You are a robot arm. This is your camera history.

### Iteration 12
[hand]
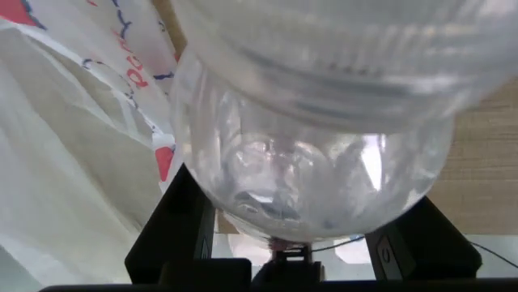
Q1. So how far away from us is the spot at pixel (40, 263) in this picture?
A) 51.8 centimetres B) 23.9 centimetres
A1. B

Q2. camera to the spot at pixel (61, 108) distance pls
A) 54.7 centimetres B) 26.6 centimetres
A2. B

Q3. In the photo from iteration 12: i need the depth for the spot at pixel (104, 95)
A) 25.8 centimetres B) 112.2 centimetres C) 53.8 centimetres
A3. A

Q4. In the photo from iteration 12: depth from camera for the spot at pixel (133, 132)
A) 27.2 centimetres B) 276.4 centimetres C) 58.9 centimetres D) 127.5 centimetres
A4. A


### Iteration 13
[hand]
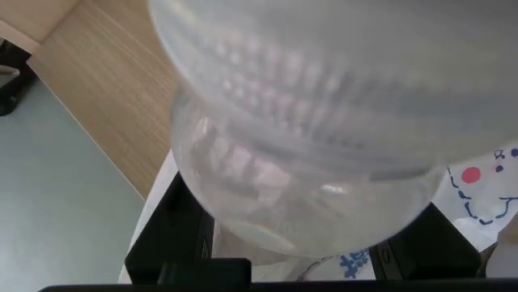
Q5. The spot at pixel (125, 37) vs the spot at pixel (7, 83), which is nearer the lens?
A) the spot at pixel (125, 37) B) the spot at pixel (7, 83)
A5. A

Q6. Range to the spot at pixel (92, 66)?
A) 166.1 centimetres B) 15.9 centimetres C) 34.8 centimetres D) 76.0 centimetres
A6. C


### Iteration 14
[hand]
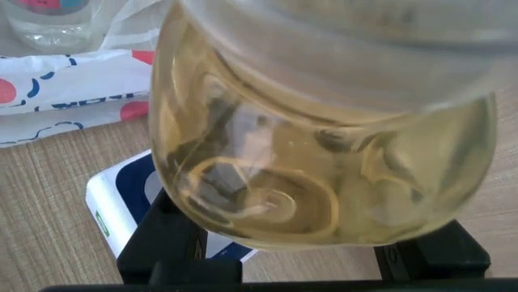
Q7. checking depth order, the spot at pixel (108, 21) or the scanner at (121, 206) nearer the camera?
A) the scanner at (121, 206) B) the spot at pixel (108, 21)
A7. A

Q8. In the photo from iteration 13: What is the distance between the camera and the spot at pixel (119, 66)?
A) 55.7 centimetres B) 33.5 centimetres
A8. B

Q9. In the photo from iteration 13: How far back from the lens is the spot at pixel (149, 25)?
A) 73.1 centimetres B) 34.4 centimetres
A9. B

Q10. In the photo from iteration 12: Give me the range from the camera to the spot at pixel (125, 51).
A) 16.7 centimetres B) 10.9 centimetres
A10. A

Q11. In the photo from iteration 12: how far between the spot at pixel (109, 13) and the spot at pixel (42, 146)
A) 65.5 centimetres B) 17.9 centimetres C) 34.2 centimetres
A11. B

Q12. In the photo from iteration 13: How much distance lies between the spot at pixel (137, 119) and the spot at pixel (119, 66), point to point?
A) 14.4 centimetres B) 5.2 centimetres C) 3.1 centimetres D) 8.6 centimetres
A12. D

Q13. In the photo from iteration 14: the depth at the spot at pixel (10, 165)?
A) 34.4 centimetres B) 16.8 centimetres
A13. B

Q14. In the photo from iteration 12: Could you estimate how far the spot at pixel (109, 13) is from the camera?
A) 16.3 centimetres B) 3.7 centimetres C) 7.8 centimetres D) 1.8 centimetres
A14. A

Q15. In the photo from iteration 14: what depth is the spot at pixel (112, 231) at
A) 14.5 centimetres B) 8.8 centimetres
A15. A

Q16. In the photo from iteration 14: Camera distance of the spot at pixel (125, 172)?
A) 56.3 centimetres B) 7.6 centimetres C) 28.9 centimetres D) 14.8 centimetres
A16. D

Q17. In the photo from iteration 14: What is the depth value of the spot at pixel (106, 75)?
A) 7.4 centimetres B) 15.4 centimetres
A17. B

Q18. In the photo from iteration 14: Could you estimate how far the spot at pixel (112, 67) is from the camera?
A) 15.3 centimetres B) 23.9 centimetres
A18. A

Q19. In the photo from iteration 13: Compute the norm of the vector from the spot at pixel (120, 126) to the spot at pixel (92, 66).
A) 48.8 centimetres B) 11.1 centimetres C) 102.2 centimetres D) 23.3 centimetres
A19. B

